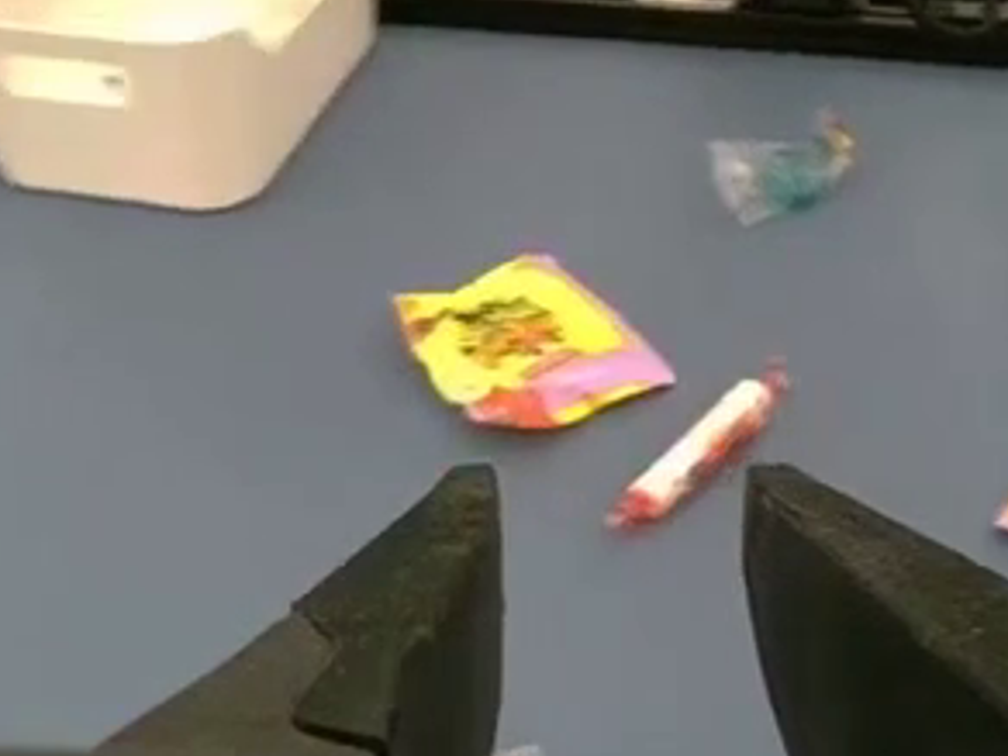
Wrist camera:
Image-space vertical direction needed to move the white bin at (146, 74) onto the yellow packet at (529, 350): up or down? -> down
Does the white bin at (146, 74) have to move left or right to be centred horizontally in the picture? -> right
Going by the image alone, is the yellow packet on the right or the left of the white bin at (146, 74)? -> right
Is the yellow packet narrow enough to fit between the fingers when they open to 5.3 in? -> yes
